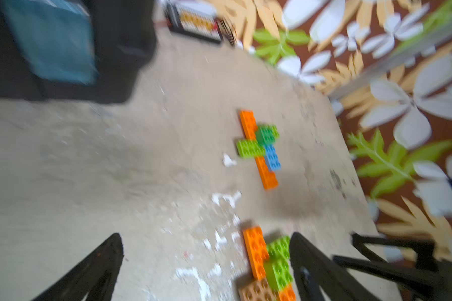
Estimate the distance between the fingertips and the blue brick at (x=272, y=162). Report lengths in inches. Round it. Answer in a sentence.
Distance from the claw tips to the blue brick at (x=272, y=162) is estimated at 11 inches.
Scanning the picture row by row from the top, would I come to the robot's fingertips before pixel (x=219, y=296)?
Yes.
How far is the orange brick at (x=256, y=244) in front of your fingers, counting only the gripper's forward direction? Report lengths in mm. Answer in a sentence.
The remaining forward travel before the fingers are even with the orange brick at (x=256, y=244) is 109 millimetres.
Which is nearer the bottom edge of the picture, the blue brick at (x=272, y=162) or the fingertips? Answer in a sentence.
The fingertips are nearer the bottom of the picture than the blue brick at (x=272, y=162).
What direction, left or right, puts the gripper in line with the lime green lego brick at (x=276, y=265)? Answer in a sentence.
Horizontally, the lime green lego brick at (x=276, y=265) is offset from the gripper to the right.
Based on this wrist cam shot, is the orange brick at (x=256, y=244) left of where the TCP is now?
no
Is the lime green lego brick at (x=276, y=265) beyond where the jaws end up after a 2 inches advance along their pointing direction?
yes
